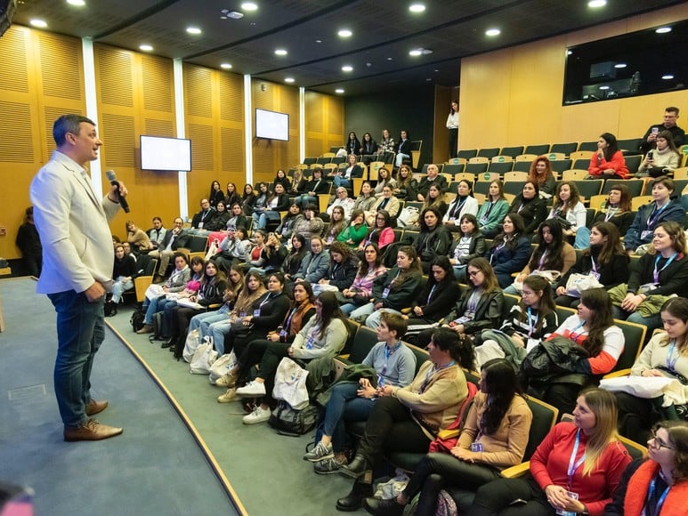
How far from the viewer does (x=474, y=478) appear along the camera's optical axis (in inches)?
79.1

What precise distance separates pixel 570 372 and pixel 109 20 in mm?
8329

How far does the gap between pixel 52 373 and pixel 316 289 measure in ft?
7.65

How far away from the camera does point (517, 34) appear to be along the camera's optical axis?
815cm

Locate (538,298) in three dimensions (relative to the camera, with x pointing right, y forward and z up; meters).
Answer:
(1.23, 2.98, -0.26)

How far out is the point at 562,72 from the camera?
8375mm

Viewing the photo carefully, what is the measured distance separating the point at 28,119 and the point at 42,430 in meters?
7.56

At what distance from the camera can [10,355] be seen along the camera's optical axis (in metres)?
4.01

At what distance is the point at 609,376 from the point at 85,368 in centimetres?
277

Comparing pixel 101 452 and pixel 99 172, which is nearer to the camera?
pixel 101 452

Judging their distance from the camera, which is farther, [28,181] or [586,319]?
[28,181]

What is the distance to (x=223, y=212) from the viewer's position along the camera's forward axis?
9175mm

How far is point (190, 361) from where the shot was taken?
14.6 feet

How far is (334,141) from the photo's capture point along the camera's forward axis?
46.1 feet

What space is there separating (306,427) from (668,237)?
8.99 ft

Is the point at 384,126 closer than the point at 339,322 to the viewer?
No

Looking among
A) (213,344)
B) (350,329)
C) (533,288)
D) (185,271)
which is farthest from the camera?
(185,271)

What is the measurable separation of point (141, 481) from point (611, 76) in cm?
867

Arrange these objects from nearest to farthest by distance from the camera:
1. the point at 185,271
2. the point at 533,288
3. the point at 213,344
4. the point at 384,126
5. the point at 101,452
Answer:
the point at 101,452, the point at 533,288, the point at 213,344, the point at 185,271, the point at 384,126

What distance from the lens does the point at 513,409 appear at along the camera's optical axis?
2.13 m

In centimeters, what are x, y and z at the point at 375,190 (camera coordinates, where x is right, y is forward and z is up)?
(51, 771, 109)

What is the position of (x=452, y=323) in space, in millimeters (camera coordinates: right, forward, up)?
(787, 3427, -474)

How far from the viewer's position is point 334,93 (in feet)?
44.9
